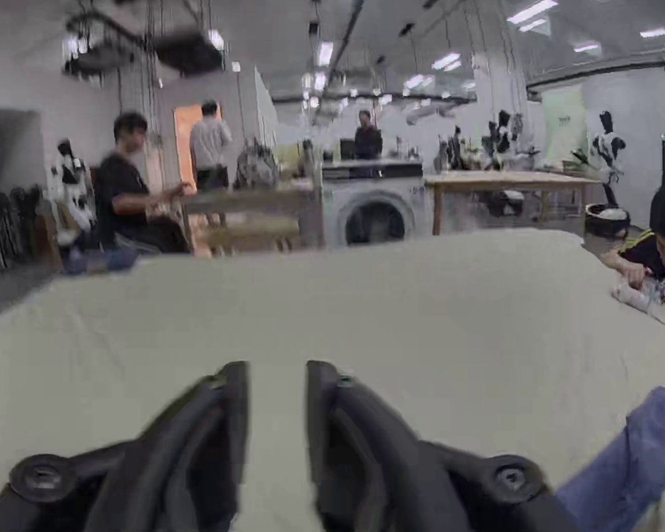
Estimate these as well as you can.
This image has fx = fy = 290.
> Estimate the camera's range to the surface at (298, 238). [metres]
1.842 m.
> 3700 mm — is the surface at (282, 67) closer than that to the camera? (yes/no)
No.
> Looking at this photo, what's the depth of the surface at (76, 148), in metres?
3.425 m.
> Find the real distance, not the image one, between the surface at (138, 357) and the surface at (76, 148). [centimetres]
555.5 cm.
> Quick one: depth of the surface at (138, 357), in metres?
0.435 m.
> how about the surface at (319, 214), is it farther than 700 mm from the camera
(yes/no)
Yes.
